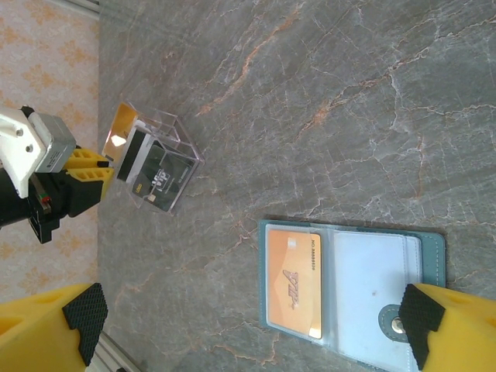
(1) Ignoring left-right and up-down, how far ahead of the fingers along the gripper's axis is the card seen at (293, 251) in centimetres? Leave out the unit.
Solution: 14.3
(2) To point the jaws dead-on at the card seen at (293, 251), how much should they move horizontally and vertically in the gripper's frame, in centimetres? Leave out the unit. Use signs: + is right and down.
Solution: (+3.6, +9.6)
